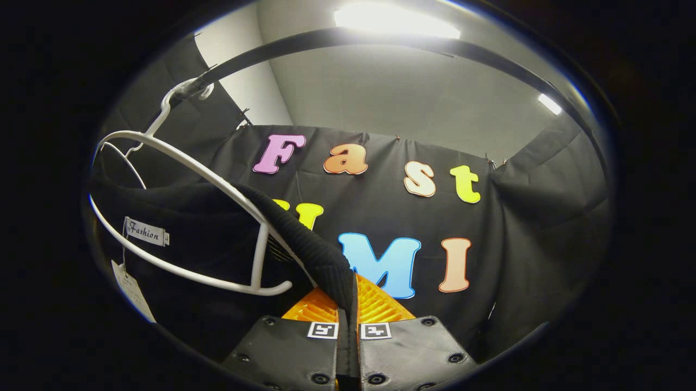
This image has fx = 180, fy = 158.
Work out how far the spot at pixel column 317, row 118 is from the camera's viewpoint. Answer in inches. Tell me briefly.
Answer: Somewhere near 86.6 inches.
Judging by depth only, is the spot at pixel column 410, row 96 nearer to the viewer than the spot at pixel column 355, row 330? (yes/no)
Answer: No
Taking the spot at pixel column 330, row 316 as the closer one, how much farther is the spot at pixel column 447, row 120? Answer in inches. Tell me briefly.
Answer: Around 63.5 inches, I think.
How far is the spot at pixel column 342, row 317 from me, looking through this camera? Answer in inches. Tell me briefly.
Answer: 3.0 inches from the camera.
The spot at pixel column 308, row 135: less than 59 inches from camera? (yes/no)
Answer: Yes
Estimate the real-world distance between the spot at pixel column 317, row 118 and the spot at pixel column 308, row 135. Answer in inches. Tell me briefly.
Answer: Best guess: 59.1 inches.
